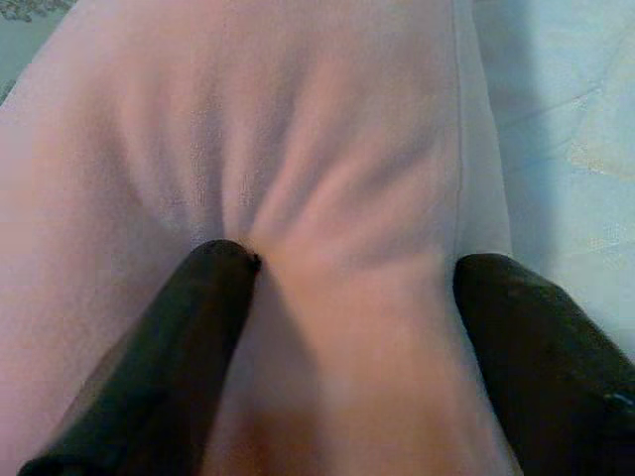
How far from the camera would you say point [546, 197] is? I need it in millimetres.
144
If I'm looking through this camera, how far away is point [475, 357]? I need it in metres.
0.084
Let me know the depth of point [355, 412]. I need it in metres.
0.083
